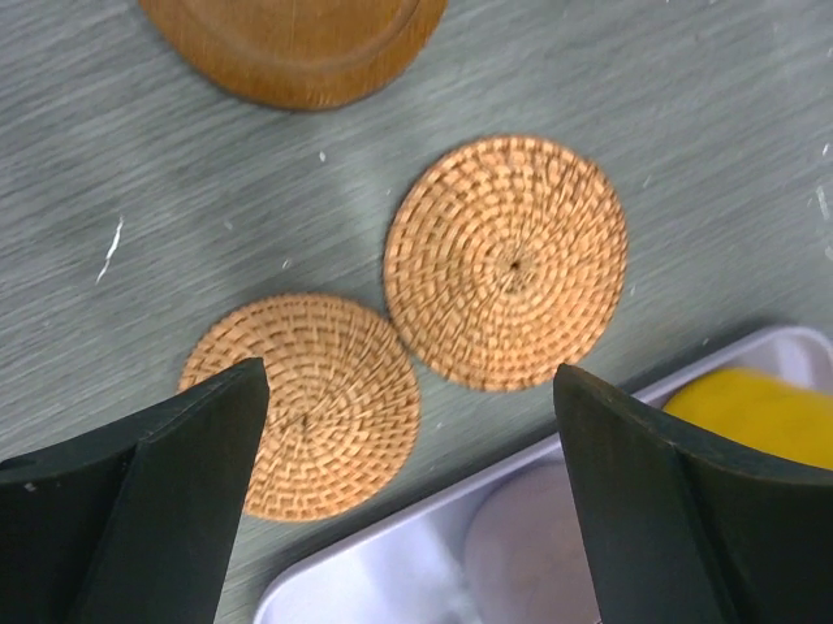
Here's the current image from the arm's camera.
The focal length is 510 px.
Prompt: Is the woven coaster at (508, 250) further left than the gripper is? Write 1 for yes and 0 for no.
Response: 0

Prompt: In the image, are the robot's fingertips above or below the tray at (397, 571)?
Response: above

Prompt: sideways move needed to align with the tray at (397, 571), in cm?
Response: 0.7 left

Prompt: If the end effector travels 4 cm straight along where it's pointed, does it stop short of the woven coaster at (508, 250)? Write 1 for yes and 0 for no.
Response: 1

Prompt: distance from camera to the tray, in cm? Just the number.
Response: 23.7

